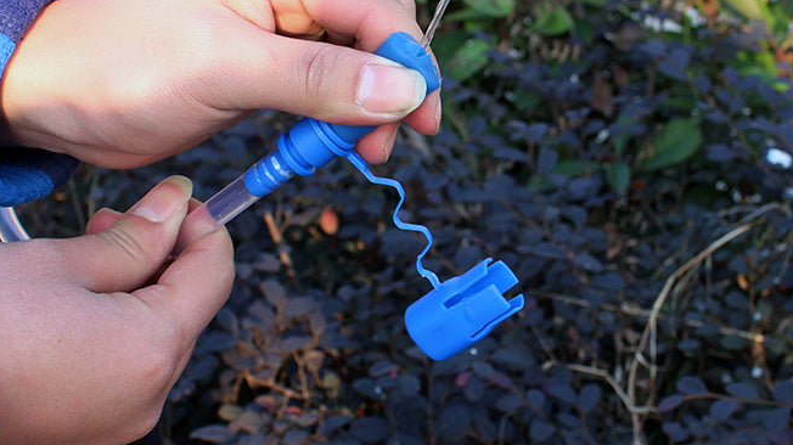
Prompt: narrower than 0.01 m, the blue clip @ (x=462, y=309)?
Response: no

Prompt: How wide is the blue nozzle @ (x=326, y=135) from the gripper's point of view, in meters? Leave out the unit.
Response: 0.018

Prompt: I'm curious how long the blue nozzle @ (x=326, y=135) is. (in meters) Leave out the unit.
Response: 0.079

